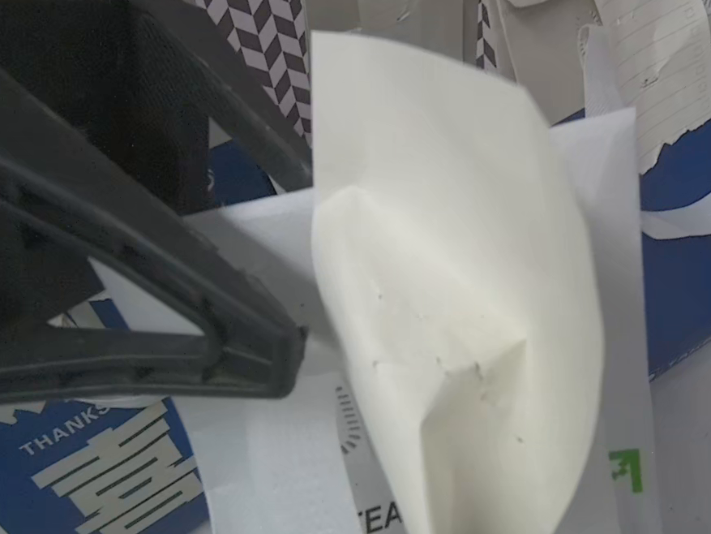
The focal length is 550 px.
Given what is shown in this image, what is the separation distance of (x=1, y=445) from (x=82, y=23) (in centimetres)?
20.8

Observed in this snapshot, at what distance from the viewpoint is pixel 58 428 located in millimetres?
270

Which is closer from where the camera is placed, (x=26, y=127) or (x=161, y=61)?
(x=26, y=127)

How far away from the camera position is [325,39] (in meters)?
0.098

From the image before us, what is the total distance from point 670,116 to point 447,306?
0.278 metres

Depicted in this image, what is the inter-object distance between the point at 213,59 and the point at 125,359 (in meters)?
0.069

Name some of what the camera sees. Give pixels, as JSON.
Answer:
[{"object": "receipt", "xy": [459, 301]}]

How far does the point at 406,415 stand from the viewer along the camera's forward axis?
3.50 inches

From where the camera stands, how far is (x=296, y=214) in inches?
4.30

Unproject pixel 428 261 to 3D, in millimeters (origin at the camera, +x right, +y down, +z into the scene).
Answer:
(13, -1, 95)

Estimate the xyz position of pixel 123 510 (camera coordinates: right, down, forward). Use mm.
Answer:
(-125, 125, 302)

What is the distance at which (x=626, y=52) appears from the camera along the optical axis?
0.952 feet

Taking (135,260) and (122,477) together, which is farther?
(122,477)

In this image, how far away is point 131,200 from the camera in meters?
0.094

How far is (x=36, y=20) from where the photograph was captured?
12.1 cm

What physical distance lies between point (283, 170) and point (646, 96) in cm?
25.8

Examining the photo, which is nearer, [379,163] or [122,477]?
[379,163]

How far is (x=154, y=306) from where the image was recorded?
0.103 metres
